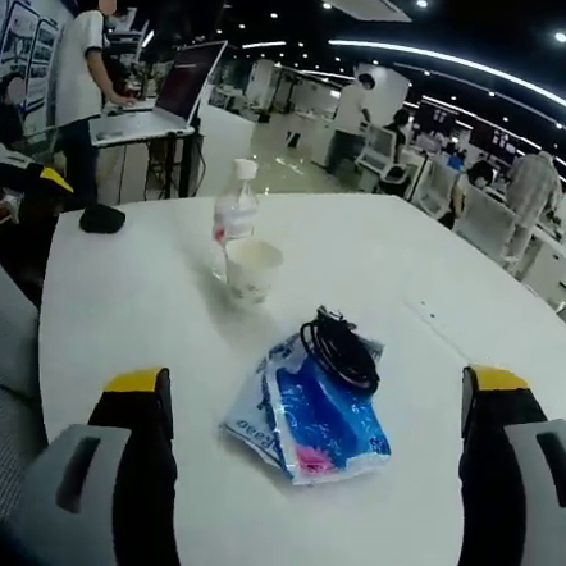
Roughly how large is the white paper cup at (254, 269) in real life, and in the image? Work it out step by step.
True span ≈ 8.6 cm
Edges: (254, 238), (254, 305)
Span in the image = 305 - 238 = 67 px
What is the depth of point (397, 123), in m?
2.651
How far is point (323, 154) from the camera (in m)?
4.312
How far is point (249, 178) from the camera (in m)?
0.322
